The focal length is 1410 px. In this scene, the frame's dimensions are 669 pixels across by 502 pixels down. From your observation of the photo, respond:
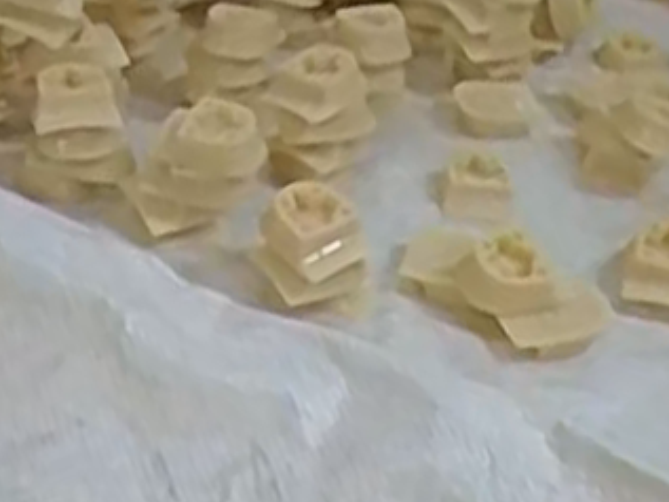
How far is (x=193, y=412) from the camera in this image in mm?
515

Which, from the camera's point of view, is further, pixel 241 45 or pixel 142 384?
pixel 241 45

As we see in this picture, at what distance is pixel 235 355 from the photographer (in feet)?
1.737

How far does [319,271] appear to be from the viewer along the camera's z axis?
568mm

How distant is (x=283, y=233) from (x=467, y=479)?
0.450 feet

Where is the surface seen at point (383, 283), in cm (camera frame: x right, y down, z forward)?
(2.1, 1.4, 60.9)

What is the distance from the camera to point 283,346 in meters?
0.534

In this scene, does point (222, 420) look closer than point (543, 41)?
Yes

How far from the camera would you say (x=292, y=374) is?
1.729 ft

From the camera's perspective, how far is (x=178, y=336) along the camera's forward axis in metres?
0.527

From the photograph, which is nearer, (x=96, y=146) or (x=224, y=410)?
(x=224, y=410)

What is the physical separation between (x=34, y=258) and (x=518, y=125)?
0.298 metres

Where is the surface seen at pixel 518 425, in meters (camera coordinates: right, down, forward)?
(0.068, 0.065, 0.526)

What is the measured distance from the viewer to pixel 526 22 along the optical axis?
0.759 m

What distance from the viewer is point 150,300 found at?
0.531 metres

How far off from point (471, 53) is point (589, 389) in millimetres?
252

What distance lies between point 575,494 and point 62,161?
261 mm

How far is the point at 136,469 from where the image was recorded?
1.646 feet

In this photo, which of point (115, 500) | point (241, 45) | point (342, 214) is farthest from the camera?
point (241, 45)

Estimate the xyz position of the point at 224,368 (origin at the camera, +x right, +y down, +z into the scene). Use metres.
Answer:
(-0.041, 0.043, 0.524)

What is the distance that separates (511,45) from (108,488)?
1.232ft

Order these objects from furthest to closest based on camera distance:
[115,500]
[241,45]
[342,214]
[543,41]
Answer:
[543,41], [241,45], [342,214], [115,500]

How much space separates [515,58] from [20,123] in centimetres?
27.3
